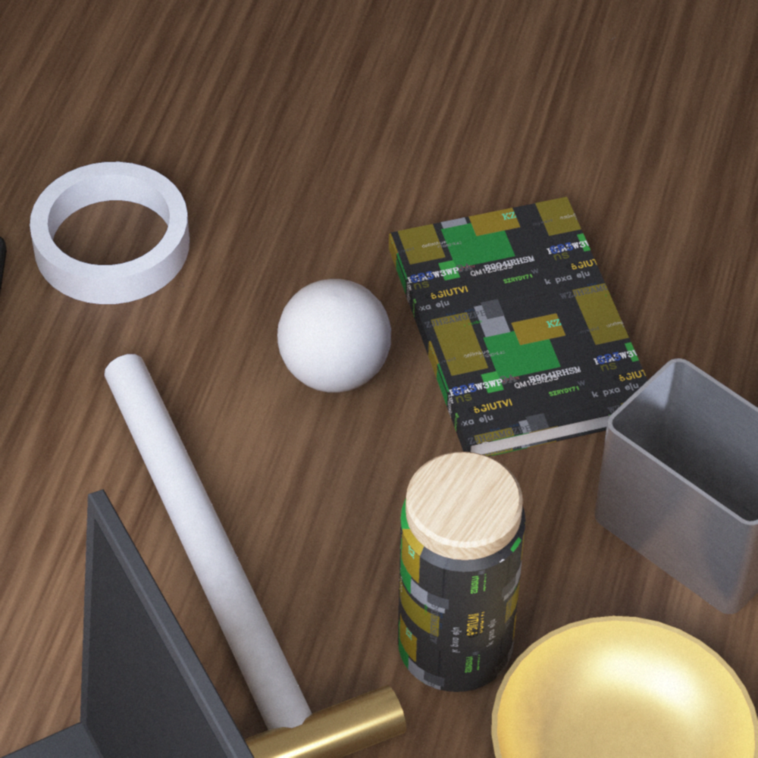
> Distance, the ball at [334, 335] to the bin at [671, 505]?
0.22 metres.
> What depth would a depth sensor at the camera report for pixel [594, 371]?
1.35 metres.
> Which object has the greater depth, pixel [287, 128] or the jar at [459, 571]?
Pixel [287, 128].
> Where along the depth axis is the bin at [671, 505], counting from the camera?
1.23 metres.
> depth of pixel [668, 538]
1.26 metres.
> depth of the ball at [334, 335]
1.31 metres.
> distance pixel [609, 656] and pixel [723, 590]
0.08 metres.
